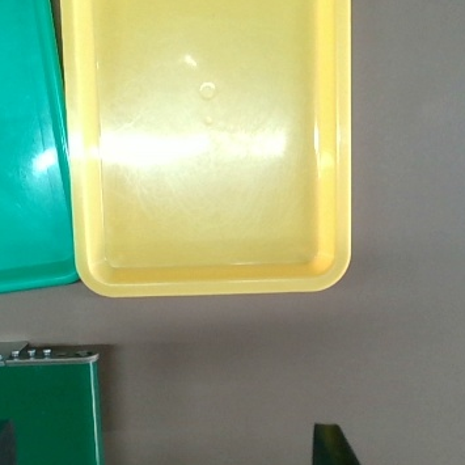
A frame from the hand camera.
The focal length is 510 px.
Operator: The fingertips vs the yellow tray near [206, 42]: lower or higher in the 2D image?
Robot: lower
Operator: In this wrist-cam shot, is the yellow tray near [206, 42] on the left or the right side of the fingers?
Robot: right
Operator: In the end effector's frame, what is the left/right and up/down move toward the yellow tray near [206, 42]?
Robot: 18 mm right and 223 mm up
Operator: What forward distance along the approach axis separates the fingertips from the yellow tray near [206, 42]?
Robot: approx. 354 mm
